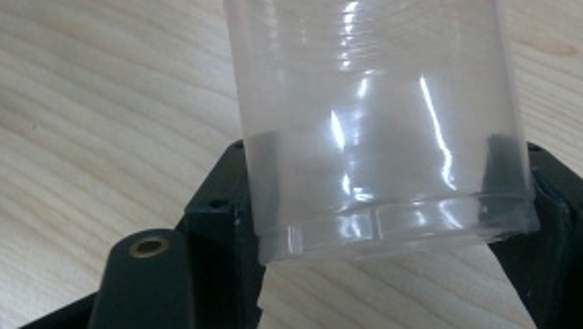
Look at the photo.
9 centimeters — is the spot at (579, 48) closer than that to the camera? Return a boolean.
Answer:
False
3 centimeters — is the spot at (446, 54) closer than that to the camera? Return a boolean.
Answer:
False
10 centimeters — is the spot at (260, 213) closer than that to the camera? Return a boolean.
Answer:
True
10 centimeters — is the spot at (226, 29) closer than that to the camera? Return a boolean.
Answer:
False
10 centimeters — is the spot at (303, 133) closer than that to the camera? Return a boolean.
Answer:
True
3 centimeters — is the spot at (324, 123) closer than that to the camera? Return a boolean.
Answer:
False
